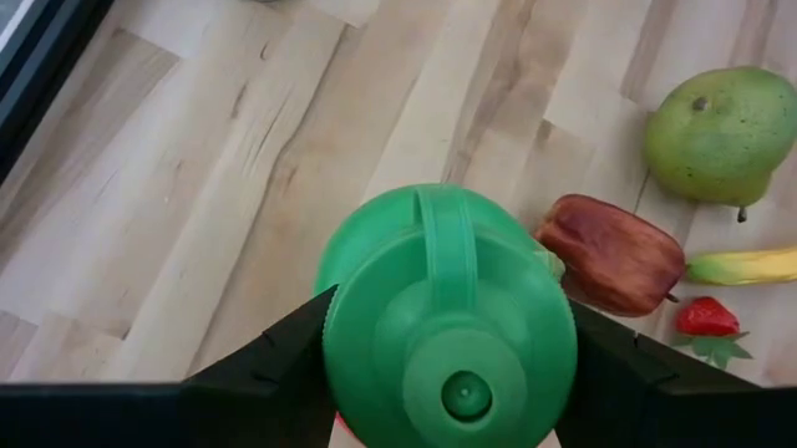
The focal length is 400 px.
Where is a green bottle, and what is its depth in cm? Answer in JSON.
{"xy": [450, 329], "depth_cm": 6.2}
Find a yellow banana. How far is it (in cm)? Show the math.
Location: (762, 266)
Edge pixels: (740, 252), (743, 284)
Span in the image = √((743 - 740)² + (284 - 252)²) = 32 px
True span ≈ 2.1 cm
Distance from the camera = focal length × true span / span in the image = 400 × 2.1 / 32 = 26.2 cm
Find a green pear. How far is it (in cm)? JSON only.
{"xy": [720, 135], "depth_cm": 22.9}
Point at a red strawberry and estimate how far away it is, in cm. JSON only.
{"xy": [704, 319], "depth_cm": 25.5}
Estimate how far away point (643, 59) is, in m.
0.29
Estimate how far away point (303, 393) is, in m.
0.07
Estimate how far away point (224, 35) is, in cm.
24.8
